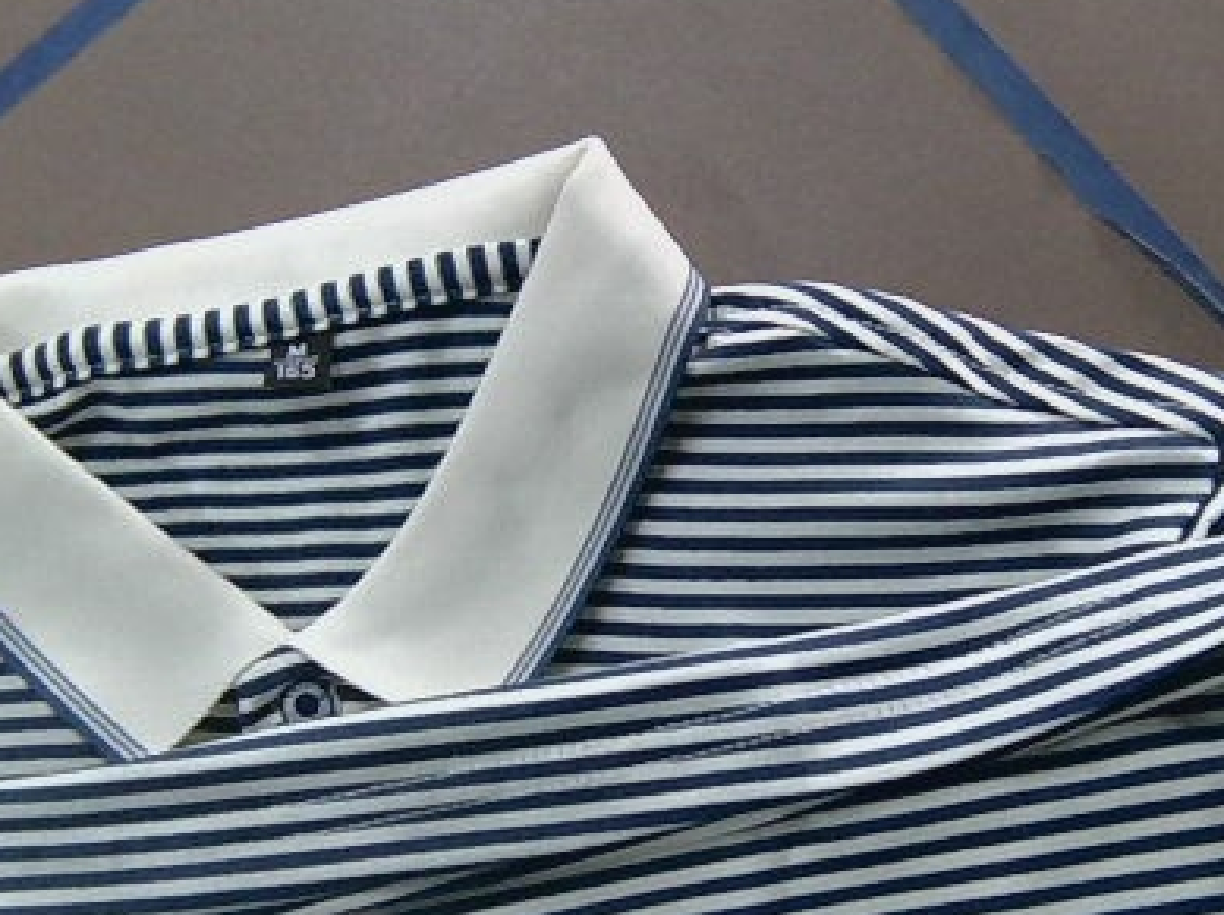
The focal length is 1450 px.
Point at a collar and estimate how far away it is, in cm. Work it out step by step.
Position in the image: (130, 630)
Endpoints: (246, 230), (347, 678)
Apparent span = sqrt((347 - 246)**2 + (678 - 230)**2) = 459 px
True span ~ 10.5 cm
Distance = focal length * true span / apparent span = 1450 * 10.5 / 459 = 33.2 cm
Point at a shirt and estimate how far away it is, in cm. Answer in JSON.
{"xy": [486, 787], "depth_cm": 29.5}
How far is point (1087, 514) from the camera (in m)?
0.301
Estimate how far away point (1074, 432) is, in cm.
30.0
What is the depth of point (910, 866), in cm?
29.2
